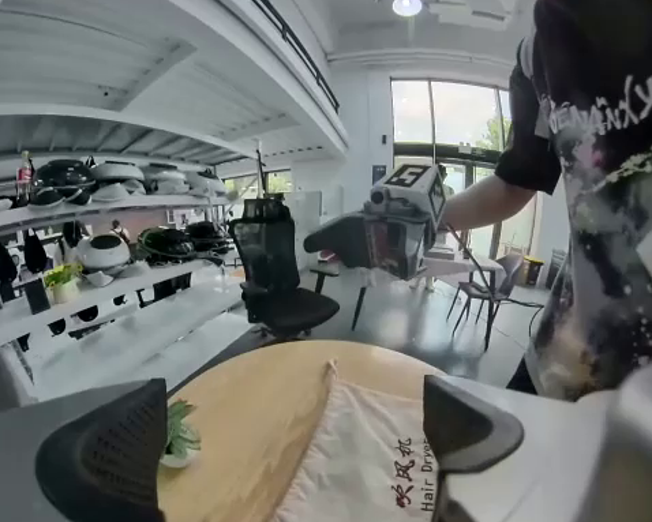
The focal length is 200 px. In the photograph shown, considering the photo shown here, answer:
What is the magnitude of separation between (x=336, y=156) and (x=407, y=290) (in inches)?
127.77

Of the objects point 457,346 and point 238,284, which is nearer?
point 457,346

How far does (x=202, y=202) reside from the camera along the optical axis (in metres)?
1.177

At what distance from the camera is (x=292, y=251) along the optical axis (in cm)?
159.5

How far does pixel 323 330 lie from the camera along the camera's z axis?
1.828 meters

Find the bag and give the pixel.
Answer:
(383, 466)

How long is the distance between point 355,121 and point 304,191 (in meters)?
1.972

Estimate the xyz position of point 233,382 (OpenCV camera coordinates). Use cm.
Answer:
(-16.9, 22.9, 32.5)

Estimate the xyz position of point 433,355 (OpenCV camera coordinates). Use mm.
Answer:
(878, 735, 1495)

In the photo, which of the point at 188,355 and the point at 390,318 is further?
the point at 390,318

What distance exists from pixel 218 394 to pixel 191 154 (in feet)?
6.030

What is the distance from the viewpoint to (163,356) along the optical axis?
1361mm

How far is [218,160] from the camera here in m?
1.674

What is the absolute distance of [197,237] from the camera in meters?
1.455

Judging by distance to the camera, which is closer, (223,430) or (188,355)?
(223,430)

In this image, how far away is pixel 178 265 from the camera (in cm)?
109.5

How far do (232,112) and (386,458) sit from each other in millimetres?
3633

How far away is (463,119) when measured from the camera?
12.457 feet
